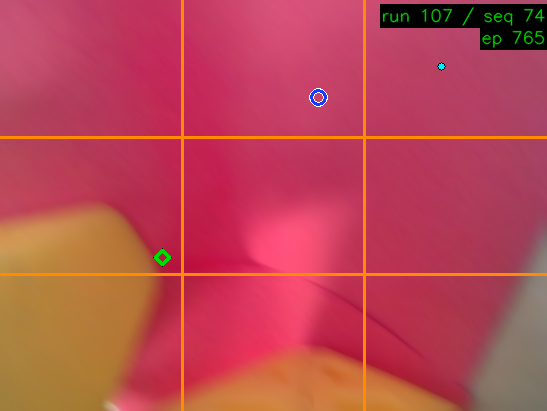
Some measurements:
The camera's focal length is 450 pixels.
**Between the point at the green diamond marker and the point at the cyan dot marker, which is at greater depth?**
the point at the green diamond marker

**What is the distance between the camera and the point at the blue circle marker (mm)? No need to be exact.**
74 mm

